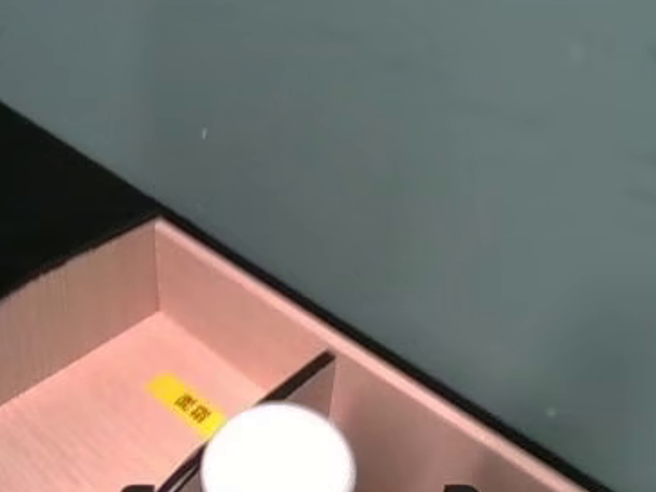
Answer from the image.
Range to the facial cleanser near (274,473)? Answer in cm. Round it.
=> 16
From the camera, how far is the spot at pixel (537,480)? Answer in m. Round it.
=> 0.23
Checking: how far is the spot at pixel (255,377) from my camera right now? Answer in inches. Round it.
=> 12
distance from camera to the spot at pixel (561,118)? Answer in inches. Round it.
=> 13
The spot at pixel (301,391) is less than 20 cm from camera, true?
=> No
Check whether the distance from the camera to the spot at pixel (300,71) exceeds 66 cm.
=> No
